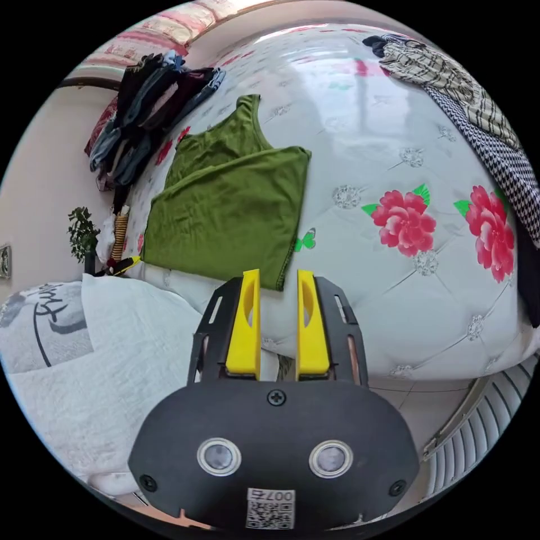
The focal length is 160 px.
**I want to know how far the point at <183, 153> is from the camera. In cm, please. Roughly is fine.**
31 cm

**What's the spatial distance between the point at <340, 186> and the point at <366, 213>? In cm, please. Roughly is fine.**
4 cm

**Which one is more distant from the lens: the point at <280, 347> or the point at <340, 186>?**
the point at <280, 347>

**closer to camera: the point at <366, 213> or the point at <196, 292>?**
the point at <366, 213>

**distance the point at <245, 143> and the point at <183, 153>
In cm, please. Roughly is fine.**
24 cm

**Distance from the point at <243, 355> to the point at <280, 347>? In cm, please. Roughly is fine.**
14 cm

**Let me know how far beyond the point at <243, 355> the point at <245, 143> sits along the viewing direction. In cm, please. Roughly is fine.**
14 cm

